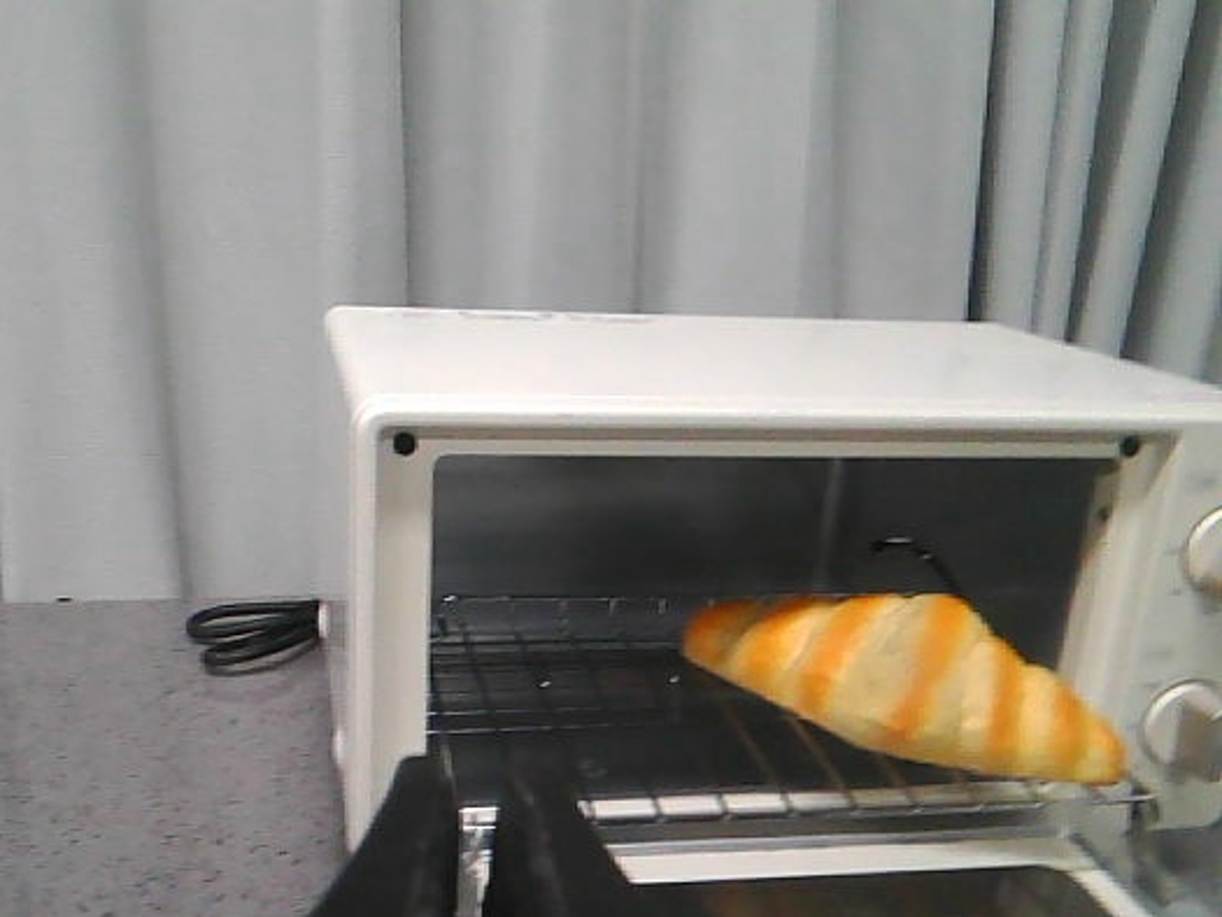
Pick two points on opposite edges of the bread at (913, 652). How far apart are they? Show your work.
Physical span ≈ 6.1 cm
Edge pixels: (894, 756), (924, 596)
Span in pixels = √((924 − 894)² + (756 − 596)²) = 163 px
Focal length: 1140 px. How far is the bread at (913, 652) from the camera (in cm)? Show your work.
Distance = focal length × physical span / span in pixels = 1140 × 6.1 / 163 = 42.7 cm
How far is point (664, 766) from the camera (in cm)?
47.6
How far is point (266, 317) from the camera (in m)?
0.702
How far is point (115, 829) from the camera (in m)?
0.483
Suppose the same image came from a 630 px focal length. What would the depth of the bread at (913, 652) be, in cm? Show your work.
Distance = focal length × physical span / span in pixels = 630 × 6.1 / 163 = 23.6 cm
